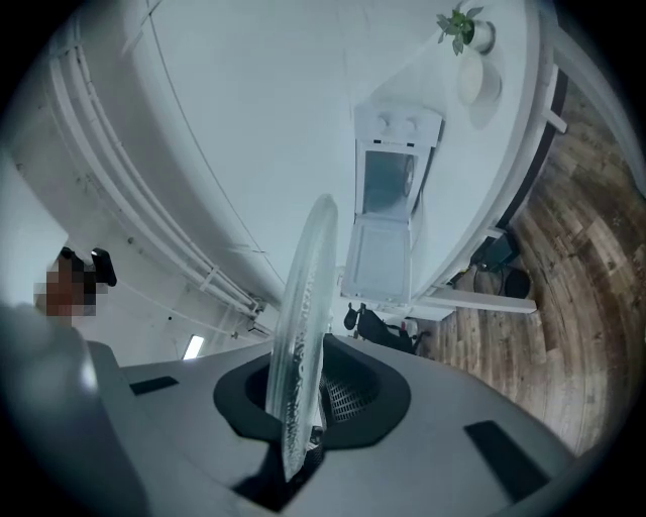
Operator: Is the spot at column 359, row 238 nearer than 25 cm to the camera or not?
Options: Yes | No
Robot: No
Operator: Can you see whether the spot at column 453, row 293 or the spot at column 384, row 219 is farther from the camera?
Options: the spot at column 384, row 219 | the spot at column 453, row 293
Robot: the spot at column 384, row 219
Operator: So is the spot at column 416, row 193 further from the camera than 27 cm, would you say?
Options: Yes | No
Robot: Yes
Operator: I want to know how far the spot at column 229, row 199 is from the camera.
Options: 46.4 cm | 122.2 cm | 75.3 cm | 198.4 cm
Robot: 122.2 cm
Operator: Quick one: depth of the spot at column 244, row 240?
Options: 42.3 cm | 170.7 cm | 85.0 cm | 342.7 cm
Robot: 170.7 cm
